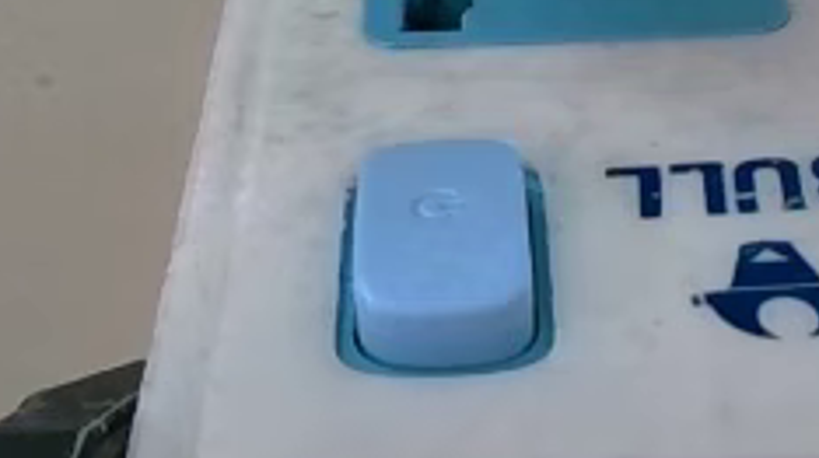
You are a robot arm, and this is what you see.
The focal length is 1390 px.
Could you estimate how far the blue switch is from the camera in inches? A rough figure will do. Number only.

3

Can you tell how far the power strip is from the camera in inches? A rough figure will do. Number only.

3

